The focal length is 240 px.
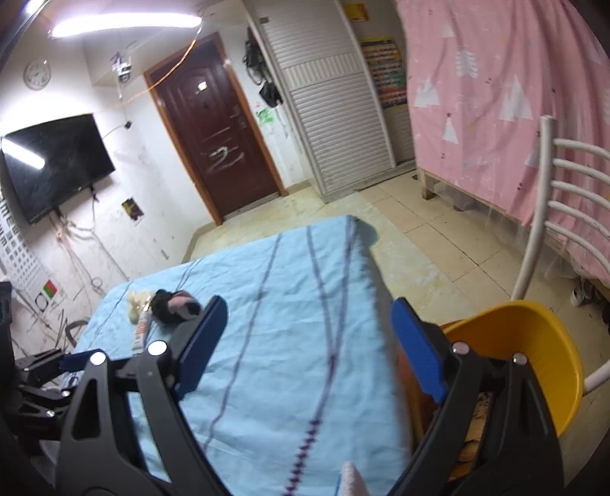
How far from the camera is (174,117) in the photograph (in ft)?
6.42

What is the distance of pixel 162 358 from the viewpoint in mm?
62

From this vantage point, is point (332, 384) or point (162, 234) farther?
point (162, 234)

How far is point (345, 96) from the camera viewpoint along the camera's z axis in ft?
5.42

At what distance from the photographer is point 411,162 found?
6.710 feet

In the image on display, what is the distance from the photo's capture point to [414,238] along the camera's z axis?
133.2 centimetres

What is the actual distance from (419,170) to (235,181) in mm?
1893

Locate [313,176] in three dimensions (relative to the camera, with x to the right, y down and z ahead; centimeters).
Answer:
(3.7, -56.4, 202.0)

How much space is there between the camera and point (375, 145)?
6.278 ft

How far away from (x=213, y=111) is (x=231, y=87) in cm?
32.3

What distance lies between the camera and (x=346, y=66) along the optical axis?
4.988ft

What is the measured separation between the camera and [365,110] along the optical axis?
173.6cm

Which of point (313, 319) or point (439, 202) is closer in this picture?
point (313, 319)

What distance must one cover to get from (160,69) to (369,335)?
2.87m

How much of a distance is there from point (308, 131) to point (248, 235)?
42.31 inches

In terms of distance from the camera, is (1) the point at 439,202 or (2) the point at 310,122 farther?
(2) the point at 310,122

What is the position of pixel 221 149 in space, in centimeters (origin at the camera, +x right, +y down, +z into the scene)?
(-94.3, -98.5, 227.2)

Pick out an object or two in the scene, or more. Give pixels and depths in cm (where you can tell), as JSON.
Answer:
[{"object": "brown door", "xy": [217, 126], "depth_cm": 214.2}, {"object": "white shuttered cabinet", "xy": [336, 102], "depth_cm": 167.1}, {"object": "tube", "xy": [140, 334], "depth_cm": 23.9}, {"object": "white slatted chair", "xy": [543, 190]}, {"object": "yellow bin", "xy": [534, 350]}, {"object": "wall TV", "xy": [53, 163]}]
